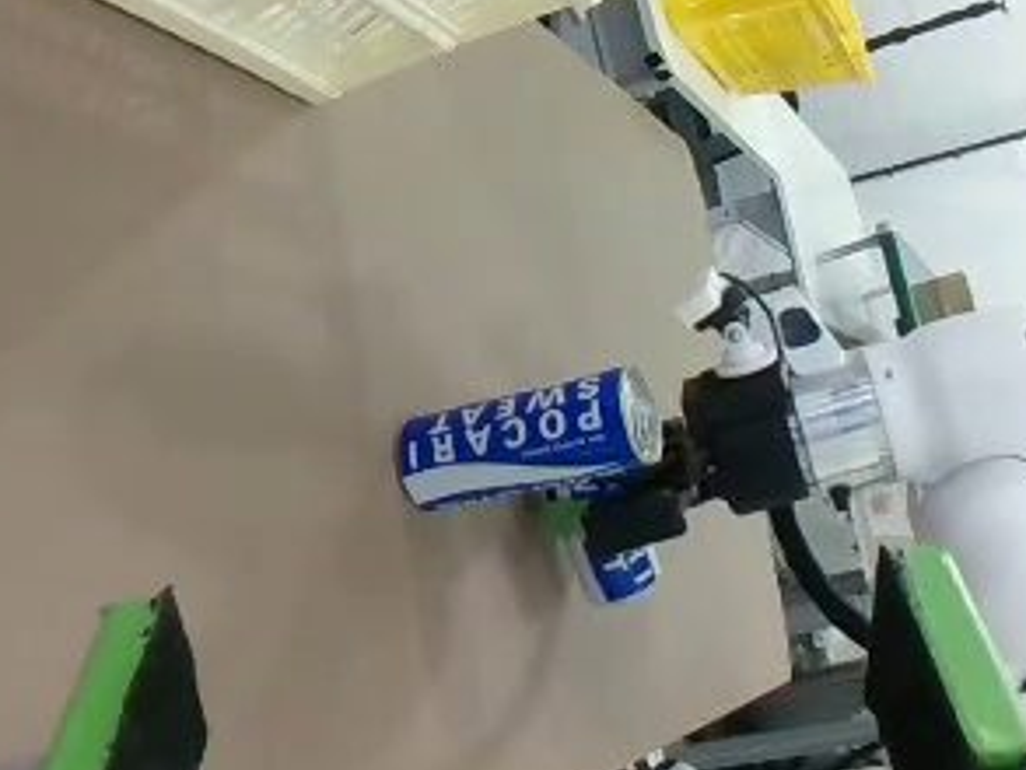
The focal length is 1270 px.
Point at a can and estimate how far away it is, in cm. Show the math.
Pixel: (586, 428)
Edges: (517, 392), (541, 490)
Size in the image = sqrt((541 - 517)**2 + (490 - 392)**2) = 101 px
Actual size ~ 5.2 cm
Distance from the camera = focal length * actual size / size in the image = 1270 * 5.2 / 101 = 65.4 cm
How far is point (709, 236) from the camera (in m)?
1.35
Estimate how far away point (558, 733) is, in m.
0.74
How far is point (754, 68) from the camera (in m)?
1.64
